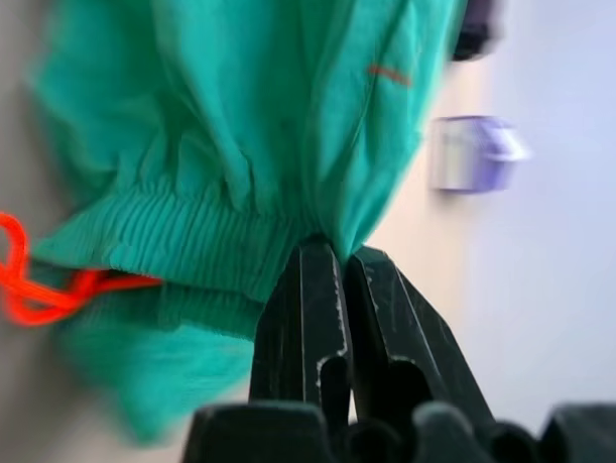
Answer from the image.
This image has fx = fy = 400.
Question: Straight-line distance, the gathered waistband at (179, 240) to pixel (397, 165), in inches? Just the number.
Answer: 2.4

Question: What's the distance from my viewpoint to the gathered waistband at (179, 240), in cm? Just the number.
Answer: 10.8

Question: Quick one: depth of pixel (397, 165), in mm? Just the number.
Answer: 83

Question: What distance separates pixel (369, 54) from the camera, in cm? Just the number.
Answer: 7.9

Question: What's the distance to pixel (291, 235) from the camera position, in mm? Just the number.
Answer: 102

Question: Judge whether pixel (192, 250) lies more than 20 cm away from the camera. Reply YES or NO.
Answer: NO

